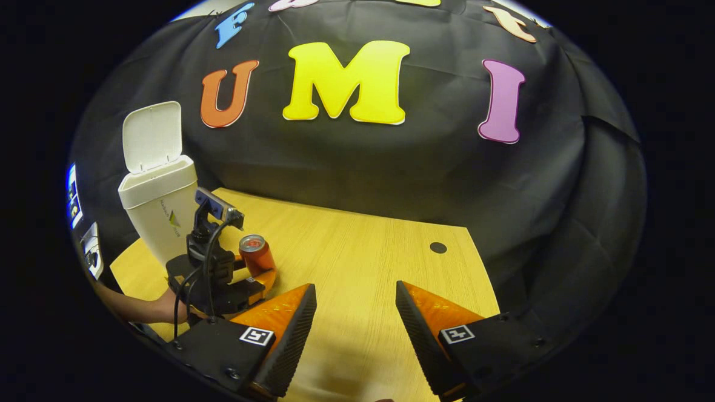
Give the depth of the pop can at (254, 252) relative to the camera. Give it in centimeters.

28.5 cm

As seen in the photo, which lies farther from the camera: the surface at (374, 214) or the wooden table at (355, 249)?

The surface at (374, 214)

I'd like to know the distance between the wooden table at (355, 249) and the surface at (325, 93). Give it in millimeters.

496 mm

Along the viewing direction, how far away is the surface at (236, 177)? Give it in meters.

0.672 m

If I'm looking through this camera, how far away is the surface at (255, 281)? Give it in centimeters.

26.3 cm

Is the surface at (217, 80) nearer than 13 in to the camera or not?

Nope

